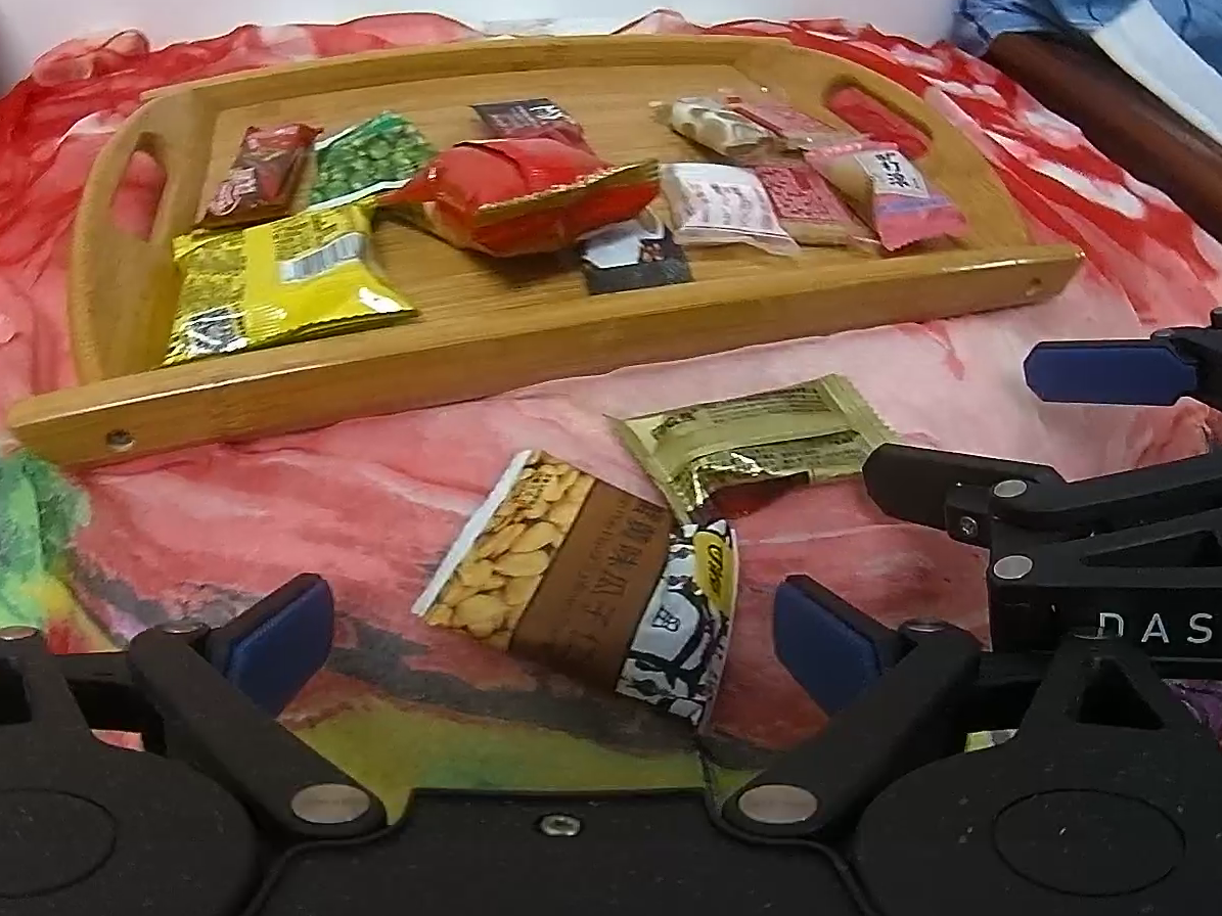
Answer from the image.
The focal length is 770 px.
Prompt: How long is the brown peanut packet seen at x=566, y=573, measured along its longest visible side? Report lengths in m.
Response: 0.068 meters

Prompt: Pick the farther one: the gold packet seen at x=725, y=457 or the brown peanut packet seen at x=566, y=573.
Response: the gold packet

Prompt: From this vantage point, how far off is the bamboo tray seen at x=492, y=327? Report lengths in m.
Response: 0.204 meters

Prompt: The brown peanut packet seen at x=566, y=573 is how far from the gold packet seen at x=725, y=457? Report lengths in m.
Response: 0.056 meters

